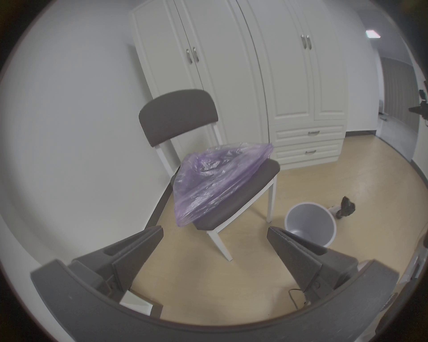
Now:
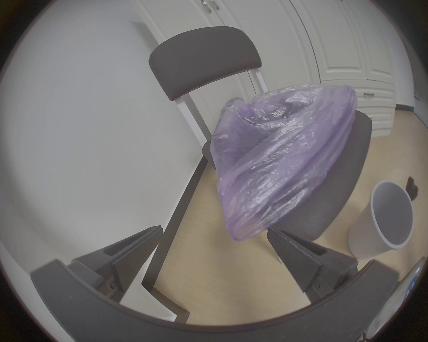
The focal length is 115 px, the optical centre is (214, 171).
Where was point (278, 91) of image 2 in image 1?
[221, 146]
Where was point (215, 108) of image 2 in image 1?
[185, 141]
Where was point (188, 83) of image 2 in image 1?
[164, 136]
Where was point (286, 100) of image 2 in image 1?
[221, 156]
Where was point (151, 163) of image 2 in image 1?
[130, 182]
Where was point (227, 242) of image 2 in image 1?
[189, 248]
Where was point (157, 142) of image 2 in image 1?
[136, 165]
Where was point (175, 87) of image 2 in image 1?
[156, 139]
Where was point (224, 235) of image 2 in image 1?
[187, 242]
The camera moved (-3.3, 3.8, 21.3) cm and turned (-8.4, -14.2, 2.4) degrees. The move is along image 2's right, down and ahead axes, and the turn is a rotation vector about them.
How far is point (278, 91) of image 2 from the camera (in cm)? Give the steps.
Match in image 1: (221, 146)
Lens distortion: too large to triangulate
Depth ≈ 25.1 cm
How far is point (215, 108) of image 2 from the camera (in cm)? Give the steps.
Match in image 1: (185, 141)
Lens distortion: too large to triangulate
Depth ≈ 70.9 cm
